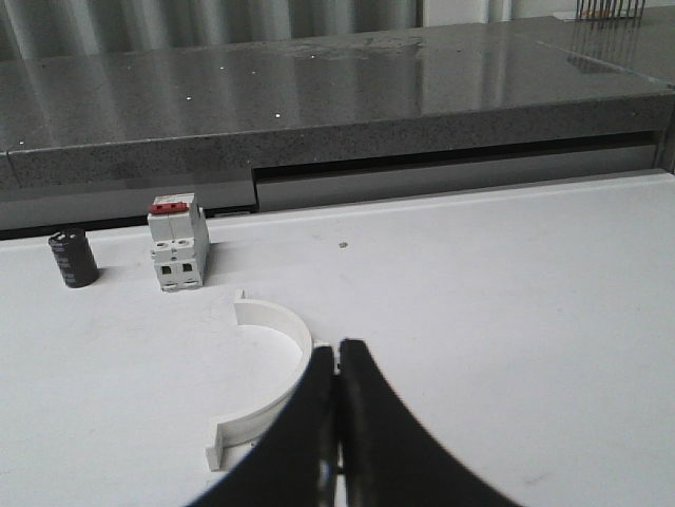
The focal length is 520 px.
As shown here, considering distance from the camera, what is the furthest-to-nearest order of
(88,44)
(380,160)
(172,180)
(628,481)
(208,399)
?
(88,44)
(380,160)
(172,180)
(208,399)
(628,481)

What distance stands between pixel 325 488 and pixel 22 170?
0.56m

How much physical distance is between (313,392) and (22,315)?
43.4 centimetres

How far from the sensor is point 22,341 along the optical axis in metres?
0.41

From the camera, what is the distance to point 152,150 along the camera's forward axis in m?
0.52

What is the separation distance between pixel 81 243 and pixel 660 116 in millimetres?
592

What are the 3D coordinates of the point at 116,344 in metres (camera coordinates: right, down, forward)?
(-0.165, 0.079, 0.397)

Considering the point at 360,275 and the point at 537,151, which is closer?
the point at 360,275

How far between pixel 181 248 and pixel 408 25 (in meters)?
0.81

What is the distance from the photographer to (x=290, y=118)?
1.807 ft

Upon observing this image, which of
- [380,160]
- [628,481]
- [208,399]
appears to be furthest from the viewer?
[380,160]

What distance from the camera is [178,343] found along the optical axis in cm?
39.4

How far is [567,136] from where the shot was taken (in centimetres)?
55.8

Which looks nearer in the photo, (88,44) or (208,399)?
(208,399)

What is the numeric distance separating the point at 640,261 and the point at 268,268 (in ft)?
1.07

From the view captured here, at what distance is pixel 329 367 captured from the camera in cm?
10.0

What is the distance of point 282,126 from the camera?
1.742 ft

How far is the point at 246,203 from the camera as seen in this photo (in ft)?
1.87

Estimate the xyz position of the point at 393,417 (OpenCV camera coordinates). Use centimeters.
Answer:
(0.9, 2.8, 8.2)

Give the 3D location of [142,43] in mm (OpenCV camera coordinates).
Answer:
(-369, -380, 1011)

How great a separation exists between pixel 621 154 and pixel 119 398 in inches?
22.48

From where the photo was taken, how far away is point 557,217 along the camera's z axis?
527 mm
